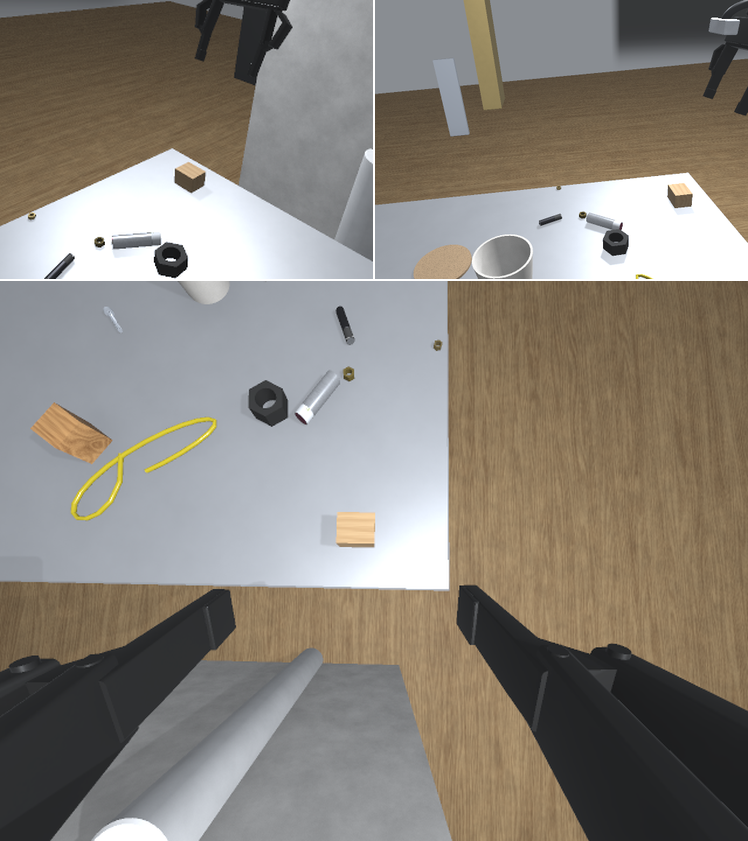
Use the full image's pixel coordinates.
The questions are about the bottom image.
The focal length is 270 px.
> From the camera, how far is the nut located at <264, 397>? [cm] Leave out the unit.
32.3
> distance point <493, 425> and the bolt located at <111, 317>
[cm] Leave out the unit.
115.4
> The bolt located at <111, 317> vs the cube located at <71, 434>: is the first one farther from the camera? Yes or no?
Yes
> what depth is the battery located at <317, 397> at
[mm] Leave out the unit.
313
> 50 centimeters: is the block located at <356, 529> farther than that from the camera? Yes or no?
No
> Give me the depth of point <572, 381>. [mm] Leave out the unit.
1131
